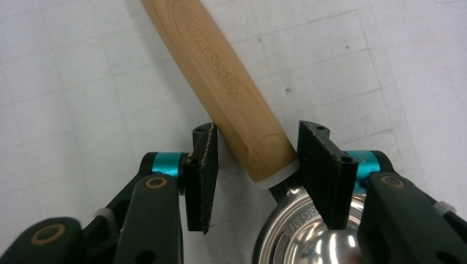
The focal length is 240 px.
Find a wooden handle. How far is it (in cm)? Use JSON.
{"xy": [218, 77], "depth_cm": 9.2}
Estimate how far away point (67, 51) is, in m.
0.11
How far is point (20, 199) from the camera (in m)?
0.11
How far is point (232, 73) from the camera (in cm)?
9.2
